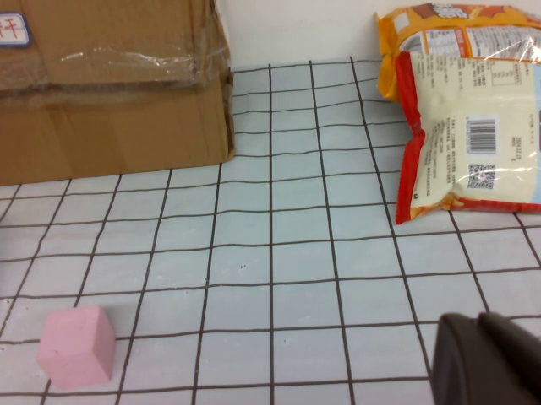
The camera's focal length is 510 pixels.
1. If the red-edged white snack packet located at (472, 110) slid into the pink block located at (76, 353), which way would the pink block located at (76, 353) get knocked from the camera's view, right or left?
left
2. Scanning the image from left to right, is the red-edged white snack packet located at (472, 110) passed before the pink block located at (76, 353)?
no
3. In a y-up frame laid over the photo, is the y component of the offset vector from the pink block located at (76, 353) toward the red-edged white snack packet located at (472, 110) negative or positive?
positive
4. Would turning the camera to the left make the orange-and-red snack bag located at (450, 29) drift toward the edge of the frame?
yes
5. Is the claim 'the orange-and-red snack bag located at (450, 29) is not on the left side of the photo' correct?
yes
